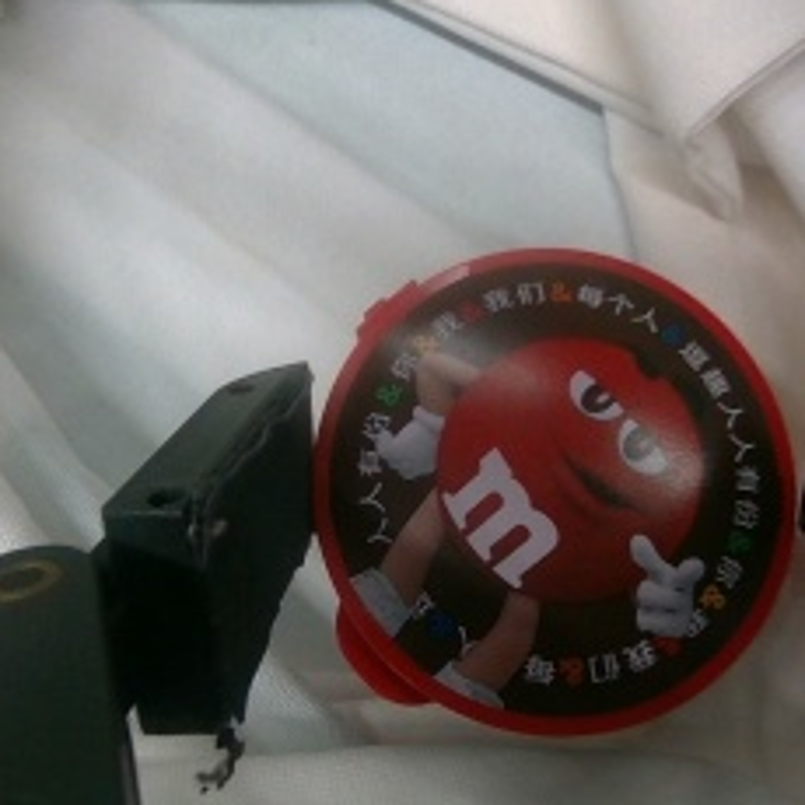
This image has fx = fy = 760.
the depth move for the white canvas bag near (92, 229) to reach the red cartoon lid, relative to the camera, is closer
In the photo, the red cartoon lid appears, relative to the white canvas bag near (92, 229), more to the right.
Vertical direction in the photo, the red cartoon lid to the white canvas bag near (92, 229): up.
